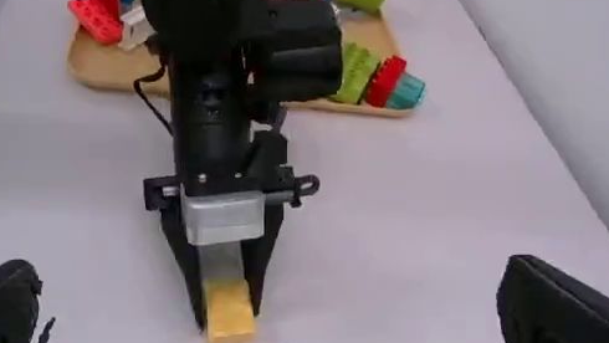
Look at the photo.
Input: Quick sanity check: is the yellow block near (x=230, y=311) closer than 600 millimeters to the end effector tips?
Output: Yep
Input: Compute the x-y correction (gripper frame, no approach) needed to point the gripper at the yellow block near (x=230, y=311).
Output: Left by 28 millimeters; down by 197 millimeters
